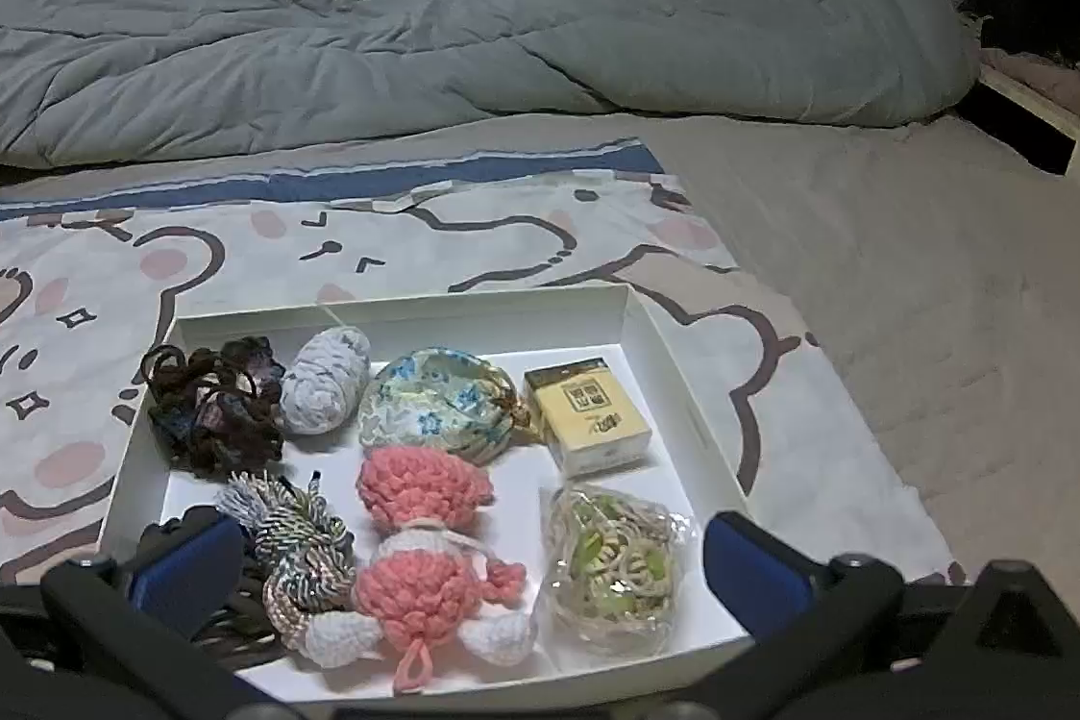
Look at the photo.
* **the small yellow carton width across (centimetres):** 5.6
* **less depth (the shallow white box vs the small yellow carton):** small yellow carton
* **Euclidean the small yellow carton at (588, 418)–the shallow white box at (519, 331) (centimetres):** 10.5
